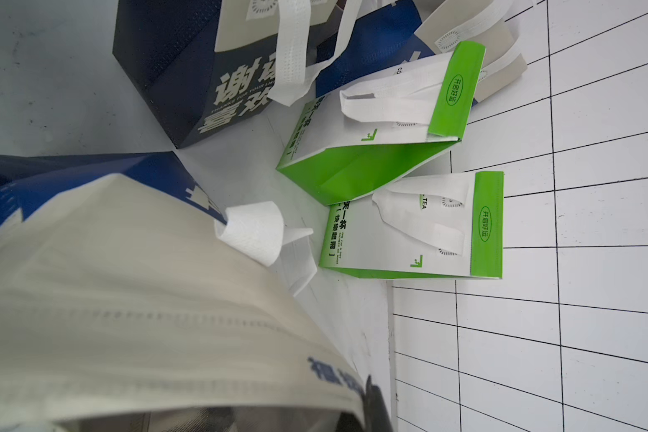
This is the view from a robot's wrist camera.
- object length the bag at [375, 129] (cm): 26.7
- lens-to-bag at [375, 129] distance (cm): 29.5
